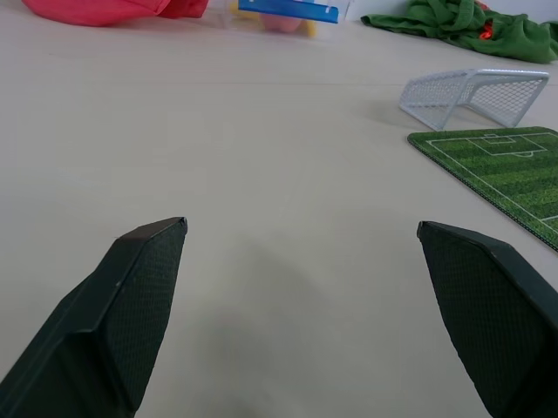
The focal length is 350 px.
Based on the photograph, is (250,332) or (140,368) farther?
(250,332)

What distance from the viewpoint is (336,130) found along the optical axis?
27.9 centimetres

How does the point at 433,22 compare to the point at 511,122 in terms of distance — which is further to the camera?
the point at 433,22

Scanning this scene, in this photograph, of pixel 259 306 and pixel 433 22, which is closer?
pixel 259 306

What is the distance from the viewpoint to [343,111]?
31.5 cm

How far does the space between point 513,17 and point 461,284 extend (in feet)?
2.686

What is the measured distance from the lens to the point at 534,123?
1.228 feet

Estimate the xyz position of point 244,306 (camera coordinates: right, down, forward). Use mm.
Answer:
(-13, 36, 129)

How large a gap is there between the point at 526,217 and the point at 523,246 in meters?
0.031

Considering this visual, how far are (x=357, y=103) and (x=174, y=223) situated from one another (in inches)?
11.37

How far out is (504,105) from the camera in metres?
0.362

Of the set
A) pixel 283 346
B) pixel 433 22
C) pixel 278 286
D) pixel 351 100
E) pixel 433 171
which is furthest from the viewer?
pixel 433 22

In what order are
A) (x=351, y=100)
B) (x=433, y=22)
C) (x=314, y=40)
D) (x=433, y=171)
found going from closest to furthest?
(x=433, y=171) → (x=351, y=100) → (x=314, y=40) → (x=433, y=22)

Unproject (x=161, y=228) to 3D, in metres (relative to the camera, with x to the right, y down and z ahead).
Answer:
(-0.028, 0.005, 0.084)

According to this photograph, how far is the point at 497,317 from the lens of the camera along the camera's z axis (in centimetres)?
6.7

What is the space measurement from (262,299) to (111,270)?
77 millimetres

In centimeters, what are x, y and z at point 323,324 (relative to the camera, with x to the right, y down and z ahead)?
(1.7, 4.3, 12.8)

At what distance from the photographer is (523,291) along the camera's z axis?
2.40 inches

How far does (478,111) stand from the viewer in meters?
0.375

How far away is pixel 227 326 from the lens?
4.69 inches

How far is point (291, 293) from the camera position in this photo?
5.46 inches

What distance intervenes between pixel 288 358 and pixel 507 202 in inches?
7.46

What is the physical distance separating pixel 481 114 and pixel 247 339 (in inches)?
14.68
